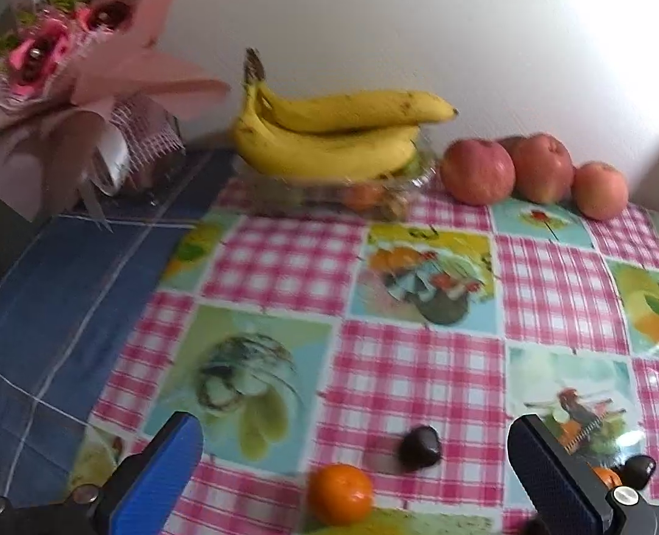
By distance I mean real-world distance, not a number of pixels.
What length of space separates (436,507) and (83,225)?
47.9cm

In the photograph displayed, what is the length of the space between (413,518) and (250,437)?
0.374 feet

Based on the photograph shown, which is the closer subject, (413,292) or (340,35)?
(413,292)

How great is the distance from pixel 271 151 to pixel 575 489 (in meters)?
0.324

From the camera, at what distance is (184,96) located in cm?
28.8

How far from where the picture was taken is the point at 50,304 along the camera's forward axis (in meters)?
0.310

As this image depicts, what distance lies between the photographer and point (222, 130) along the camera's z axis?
0.476 m

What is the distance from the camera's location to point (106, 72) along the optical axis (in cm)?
23.1

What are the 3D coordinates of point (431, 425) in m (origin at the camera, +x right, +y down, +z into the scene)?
(0.065, 0.100, 0.217)

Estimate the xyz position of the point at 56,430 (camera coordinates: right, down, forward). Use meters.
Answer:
(-0.220, 0.120, 0.218)

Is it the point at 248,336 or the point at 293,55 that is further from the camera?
the point at 293,55

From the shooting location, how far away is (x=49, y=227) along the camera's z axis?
0.407 m

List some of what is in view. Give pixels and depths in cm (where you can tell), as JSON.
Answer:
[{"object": "orange", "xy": [340, 493], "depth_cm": 16.6}, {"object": "dark plum", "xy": [419, 448], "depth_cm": 19.1}, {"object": "bouquet", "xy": [72, 60]}, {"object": "counter", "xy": [407, 364], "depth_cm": 24.8}]

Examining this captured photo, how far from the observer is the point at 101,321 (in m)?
0.292

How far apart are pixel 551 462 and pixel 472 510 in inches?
5.66

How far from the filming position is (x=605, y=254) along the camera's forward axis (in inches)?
12.37

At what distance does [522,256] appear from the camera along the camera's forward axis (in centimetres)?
31.4

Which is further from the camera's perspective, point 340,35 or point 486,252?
point 340,35
